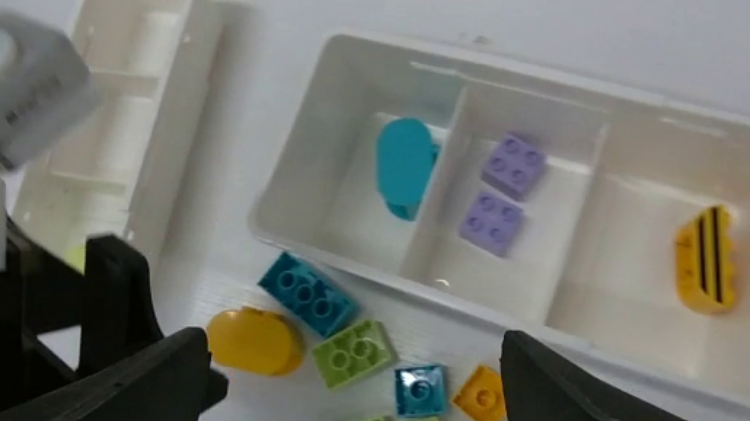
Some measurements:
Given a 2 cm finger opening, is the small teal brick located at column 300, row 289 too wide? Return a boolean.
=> True
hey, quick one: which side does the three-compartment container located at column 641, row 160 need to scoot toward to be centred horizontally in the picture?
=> Left.
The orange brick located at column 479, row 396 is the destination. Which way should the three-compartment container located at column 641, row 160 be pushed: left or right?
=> Left.
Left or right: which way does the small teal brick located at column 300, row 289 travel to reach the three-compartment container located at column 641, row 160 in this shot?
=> Right.
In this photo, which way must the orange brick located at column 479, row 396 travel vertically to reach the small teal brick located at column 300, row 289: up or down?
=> Up.
